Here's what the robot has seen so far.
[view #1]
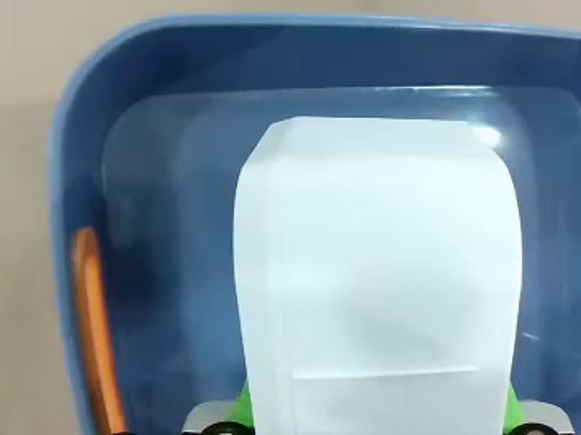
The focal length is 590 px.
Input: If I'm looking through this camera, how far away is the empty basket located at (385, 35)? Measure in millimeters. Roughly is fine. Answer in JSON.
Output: {"result_mm": 190}
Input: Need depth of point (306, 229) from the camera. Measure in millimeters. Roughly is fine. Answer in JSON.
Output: {"result_mm": 87}
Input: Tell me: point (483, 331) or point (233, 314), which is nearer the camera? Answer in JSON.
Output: {"result": "point (483, 331)"}
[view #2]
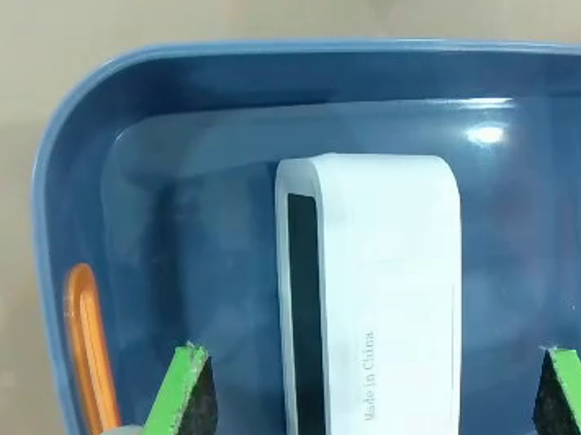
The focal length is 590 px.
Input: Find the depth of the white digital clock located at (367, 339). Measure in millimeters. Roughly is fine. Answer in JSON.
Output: {"result_mm": 181}
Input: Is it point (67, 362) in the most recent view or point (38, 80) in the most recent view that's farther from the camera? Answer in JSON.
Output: {"result": "point (38, 80) in the most recent view"}
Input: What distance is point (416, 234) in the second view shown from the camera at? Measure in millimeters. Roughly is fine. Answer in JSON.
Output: {"result_mm": 183}
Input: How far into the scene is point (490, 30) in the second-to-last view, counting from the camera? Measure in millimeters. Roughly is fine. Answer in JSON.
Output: {"result_mm": 189}
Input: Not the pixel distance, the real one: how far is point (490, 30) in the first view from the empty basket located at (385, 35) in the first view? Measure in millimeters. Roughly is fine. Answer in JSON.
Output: {"result_mm": 37}
